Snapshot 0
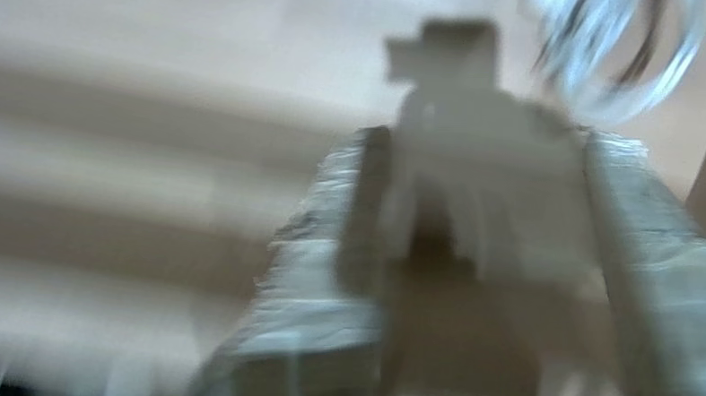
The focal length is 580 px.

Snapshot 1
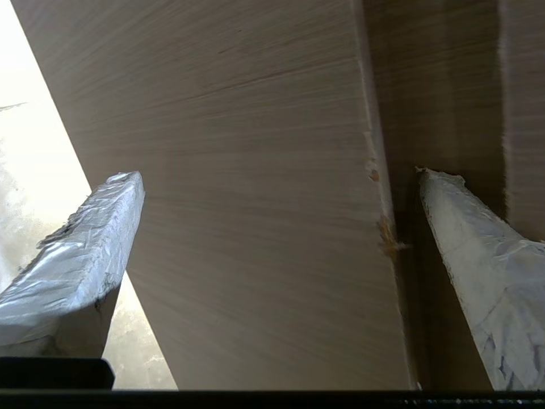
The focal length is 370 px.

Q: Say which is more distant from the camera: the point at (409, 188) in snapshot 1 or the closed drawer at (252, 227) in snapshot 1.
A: the closed drawer at (252, 227) in snapshot 1
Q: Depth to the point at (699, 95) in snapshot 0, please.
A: ~27.7 cm
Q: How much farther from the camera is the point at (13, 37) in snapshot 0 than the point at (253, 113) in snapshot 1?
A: 17.3 cm
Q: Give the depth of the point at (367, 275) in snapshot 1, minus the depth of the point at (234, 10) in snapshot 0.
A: -15.8 cm
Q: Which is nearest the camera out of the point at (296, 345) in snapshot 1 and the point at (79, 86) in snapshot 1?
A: the point at (296, 345) in snapshot 1
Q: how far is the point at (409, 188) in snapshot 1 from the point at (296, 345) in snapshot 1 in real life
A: ~10.1 cm
